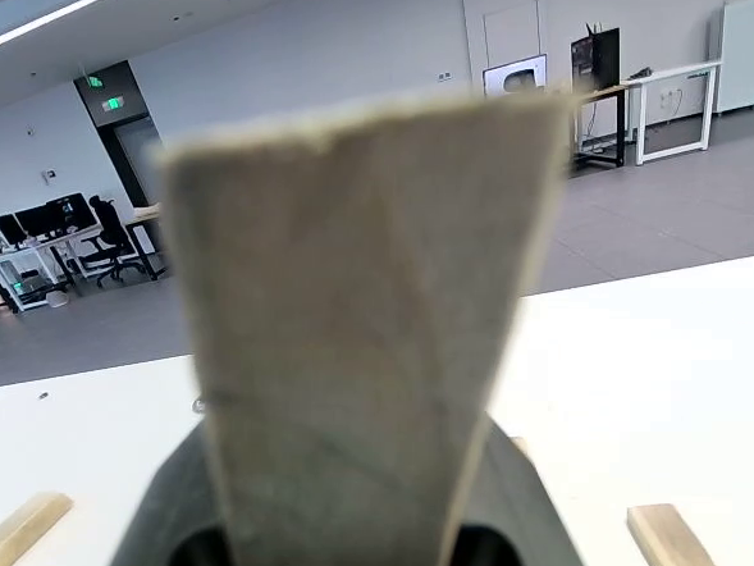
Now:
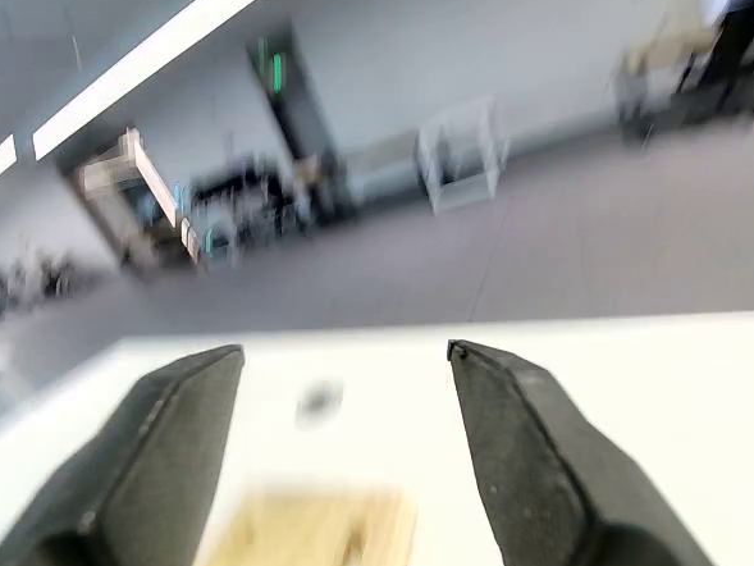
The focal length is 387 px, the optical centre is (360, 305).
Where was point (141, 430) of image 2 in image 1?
on the gripper
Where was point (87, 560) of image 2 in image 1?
on the gripper
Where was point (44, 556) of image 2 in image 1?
on the gripper
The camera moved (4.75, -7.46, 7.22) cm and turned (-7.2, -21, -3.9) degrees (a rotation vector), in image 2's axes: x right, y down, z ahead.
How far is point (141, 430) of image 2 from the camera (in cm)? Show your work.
Same point in image 1: it moves with the camera, so can't triangulate
Depth ~ 6.1 cm
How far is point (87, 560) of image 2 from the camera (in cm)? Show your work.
Same point in image 1: it moves with the camera, so can't triangulate
Depth ~ 5.5 cm
